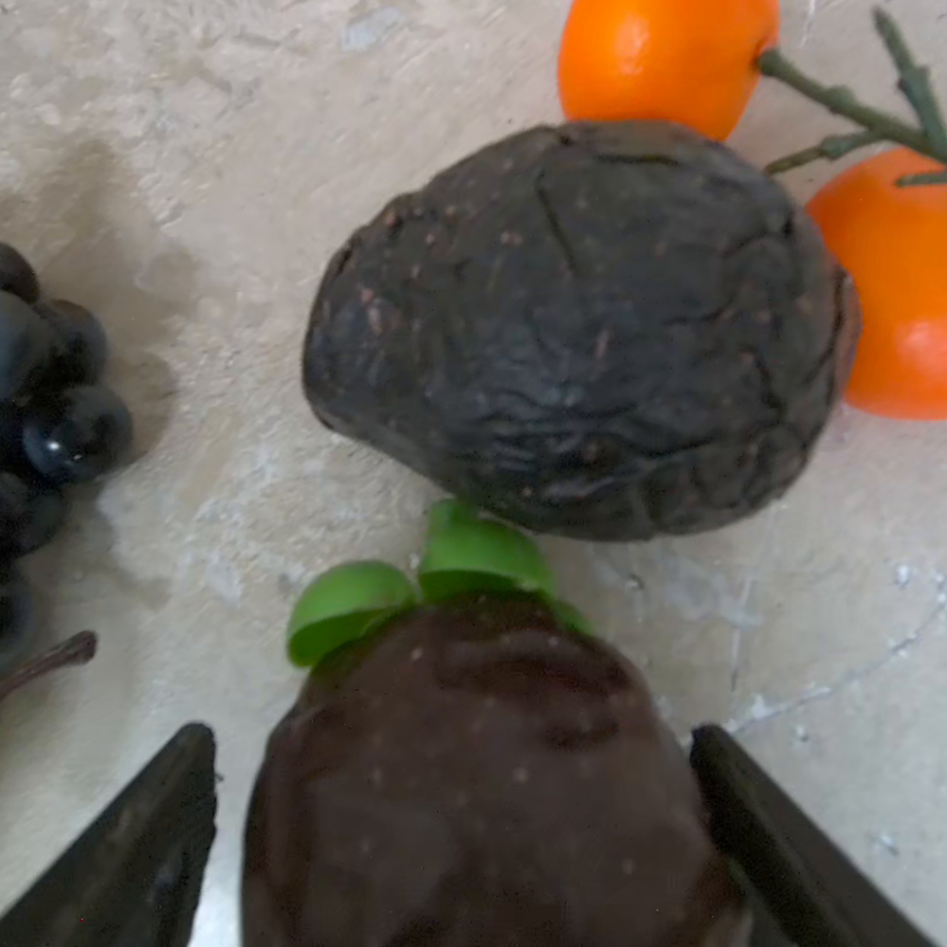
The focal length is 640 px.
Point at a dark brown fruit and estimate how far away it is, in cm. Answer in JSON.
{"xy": [583, 322], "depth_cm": 7.3}
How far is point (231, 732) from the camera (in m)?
0.12
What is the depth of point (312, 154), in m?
0.14
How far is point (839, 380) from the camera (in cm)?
8.0
